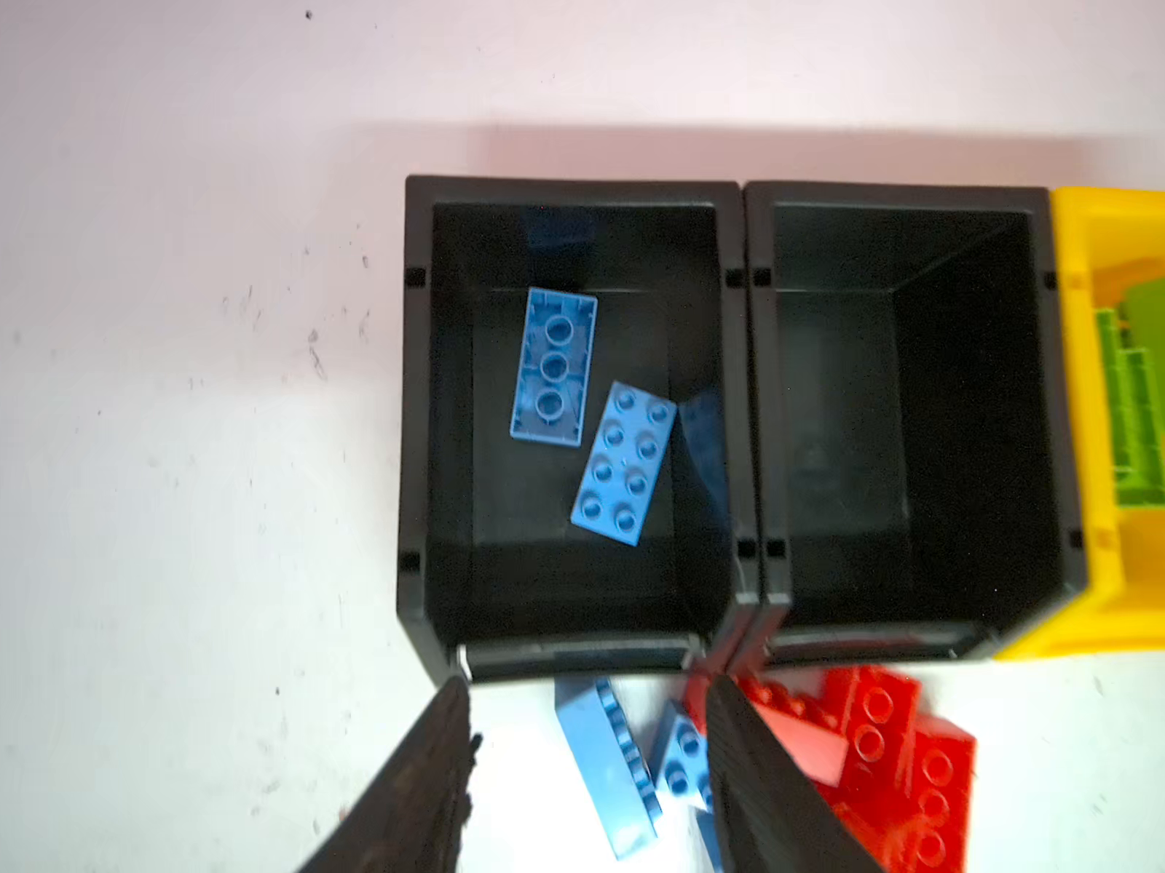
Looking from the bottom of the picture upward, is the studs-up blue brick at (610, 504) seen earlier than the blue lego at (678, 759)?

no

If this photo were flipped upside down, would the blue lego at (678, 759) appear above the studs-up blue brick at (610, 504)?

yes

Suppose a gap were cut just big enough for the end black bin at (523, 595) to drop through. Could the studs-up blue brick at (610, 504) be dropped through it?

yes

